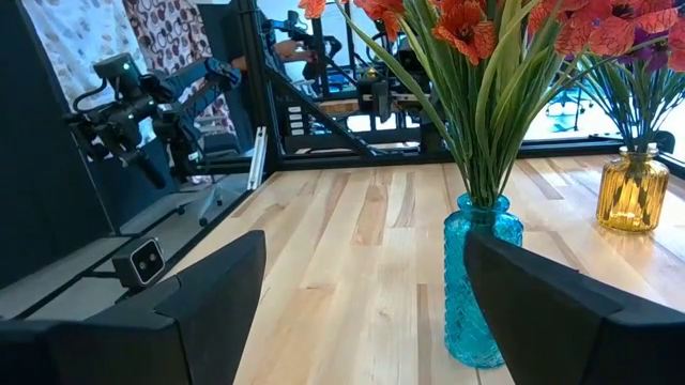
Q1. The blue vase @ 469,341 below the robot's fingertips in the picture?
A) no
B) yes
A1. B

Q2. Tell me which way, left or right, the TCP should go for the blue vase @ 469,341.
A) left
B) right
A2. B

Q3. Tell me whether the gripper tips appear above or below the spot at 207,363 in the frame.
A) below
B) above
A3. B

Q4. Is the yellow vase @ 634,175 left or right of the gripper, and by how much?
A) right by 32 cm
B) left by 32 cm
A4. A

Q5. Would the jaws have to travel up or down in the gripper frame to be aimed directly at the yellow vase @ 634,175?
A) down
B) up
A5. A

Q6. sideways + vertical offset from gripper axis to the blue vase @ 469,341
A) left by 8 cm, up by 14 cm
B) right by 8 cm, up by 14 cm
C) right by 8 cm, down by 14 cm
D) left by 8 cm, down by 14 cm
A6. C

